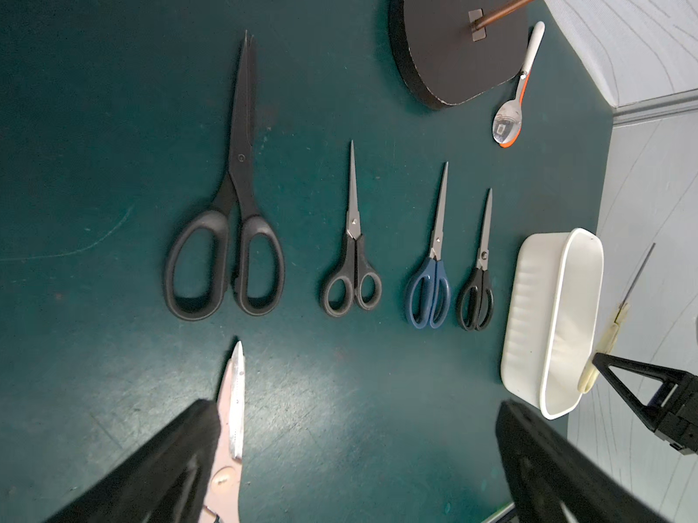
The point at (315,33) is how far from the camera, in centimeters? Approximately 21.5cm.
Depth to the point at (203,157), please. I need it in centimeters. The depth is 18.5cm.
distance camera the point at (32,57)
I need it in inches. The camera is 5.5in from the point at (32,57).
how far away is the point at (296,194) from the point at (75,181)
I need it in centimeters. Just about 12.2cm.
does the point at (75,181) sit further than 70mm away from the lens Yes
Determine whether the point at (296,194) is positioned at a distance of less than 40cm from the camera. Yes
